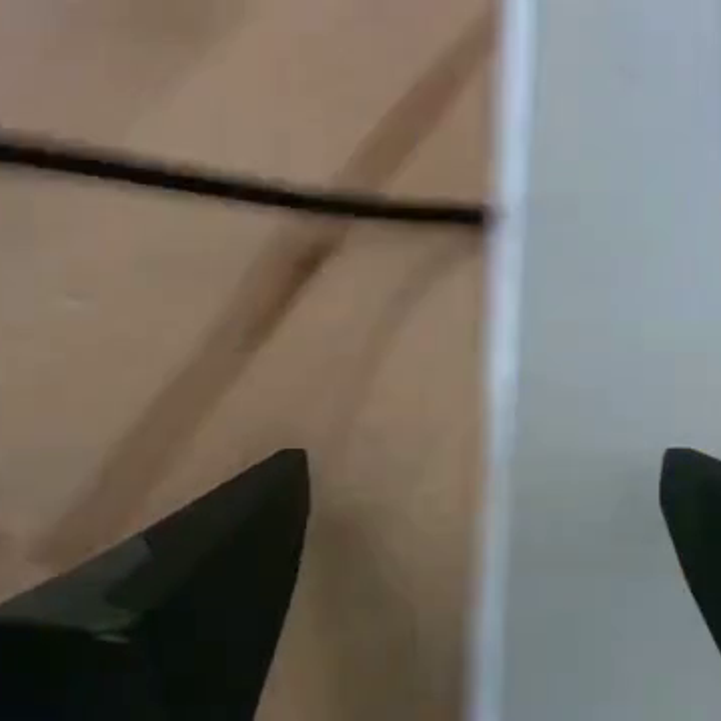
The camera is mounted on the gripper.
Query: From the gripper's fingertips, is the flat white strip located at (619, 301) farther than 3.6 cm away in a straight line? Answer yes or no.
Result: Yes
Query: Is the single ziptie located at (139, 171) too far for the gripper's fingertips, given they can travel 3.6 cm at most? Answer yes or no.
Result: Yes
